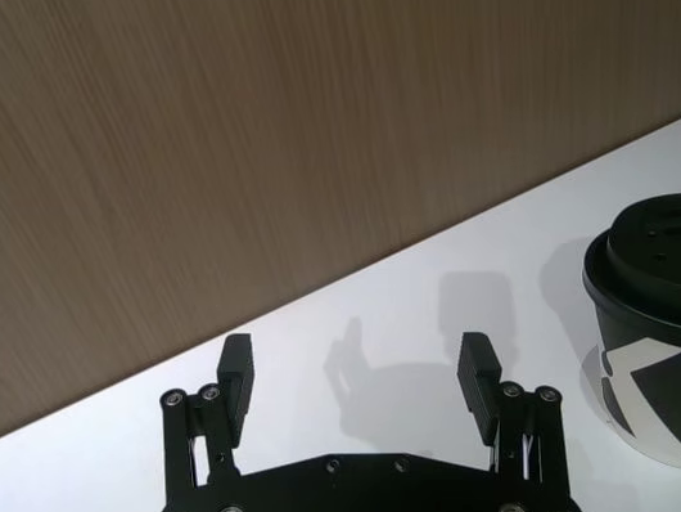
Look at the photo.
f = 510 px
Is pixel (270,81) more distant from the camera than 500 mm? no
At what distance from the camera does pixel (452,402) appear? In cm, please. I'd say 29.8 cm.
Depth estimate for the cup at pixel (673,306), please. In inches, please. I'd say 7.5 in.
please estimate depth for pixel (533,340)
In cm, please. It's about 32.6 cm away.
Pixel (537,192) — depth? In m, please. Looks like 0.489 m.
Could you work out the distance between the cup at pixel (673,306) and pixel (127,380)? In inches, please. roughly 13.7 in
